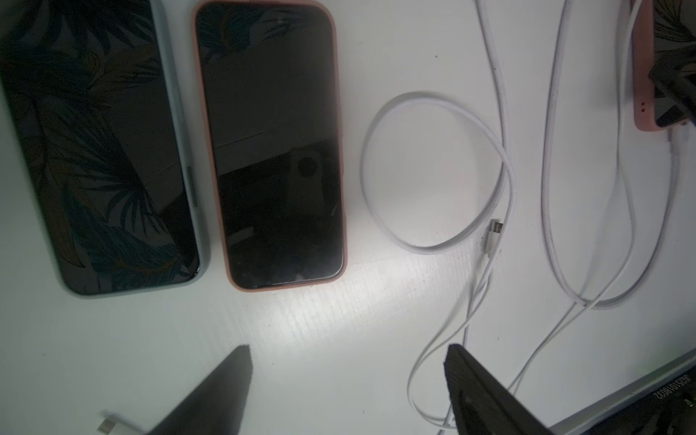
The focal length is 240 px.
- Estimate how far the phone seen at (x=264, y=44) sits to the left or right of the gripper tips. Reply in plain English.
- That's 4.4 centimetres to the left.
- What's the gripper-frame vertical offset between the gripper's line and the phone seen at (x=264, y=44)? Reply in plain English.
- That's 10.6 centimetres up, gripper frame.
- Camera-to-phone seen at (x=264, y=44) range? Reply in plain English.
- Roughly 12.8 centimetres.
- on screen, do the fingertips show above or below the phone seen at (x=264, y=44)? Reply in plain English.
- In the image, the fingertips are below the phone seen at (x=264, y=44).
